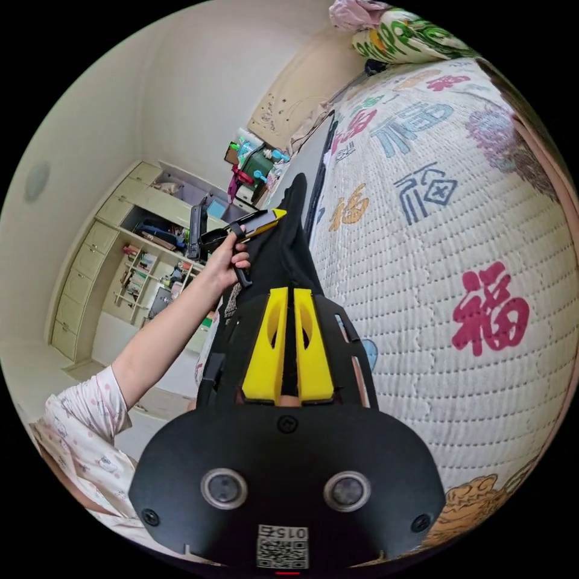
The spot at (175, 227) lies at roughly 235.9 centimetres from the camera.
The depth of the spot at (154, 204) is 201.2 centimetres.
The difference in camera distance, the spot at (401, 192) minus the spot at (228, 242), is -16.2 centimetres.
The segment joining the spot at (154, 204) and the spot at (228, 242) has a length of 298.6 centimetres.
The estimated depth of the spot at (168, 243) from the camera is 214.7 centimetres.
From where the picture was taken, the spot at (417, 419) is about 6.4 centimetres away.
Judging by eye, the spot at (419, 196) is 11.2 centimetres from the camera.
